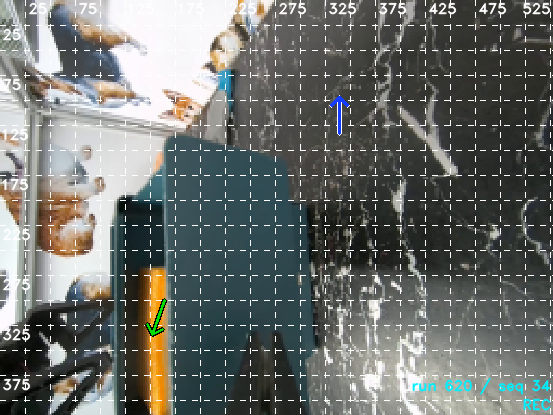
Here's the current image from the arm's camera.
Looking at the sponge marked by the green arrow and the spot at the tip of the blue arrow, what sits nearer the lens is the sponge marked by the green arrow.
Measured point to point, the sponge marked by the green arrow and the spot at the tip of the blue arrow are 11.7 in apart.
